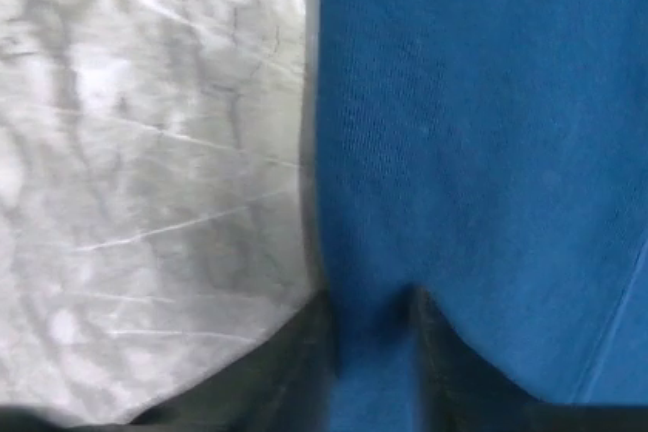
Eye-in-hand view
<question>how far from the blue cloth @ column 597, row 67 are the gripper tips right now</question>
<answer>8cm</answer>
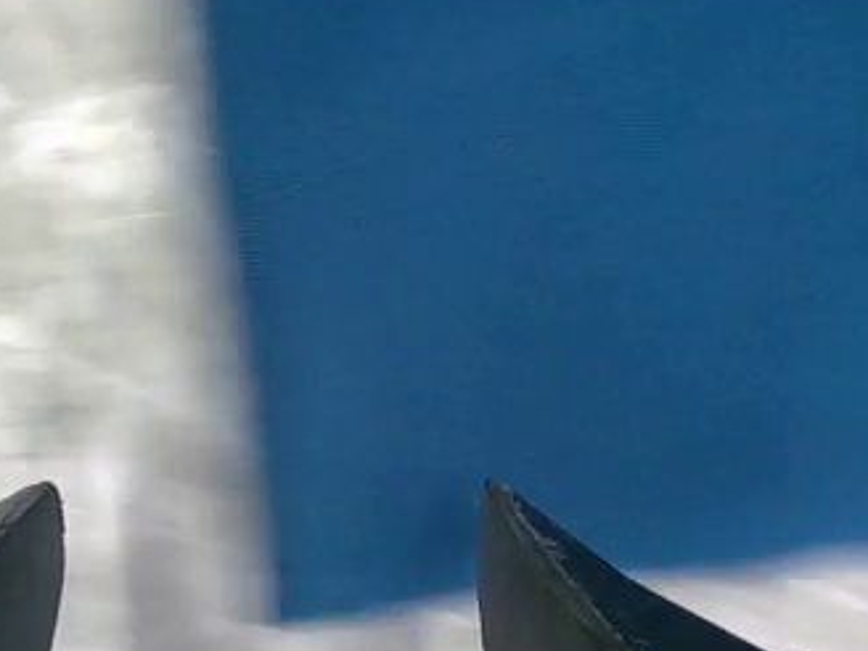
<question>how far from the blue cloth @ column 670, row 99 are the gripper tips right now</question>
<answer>9cm</answer>
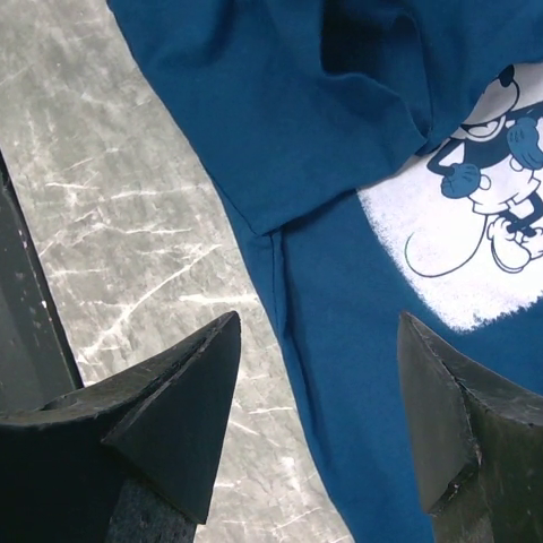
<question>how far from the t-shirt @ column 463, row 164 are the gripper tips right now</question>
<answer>16cm</answer>
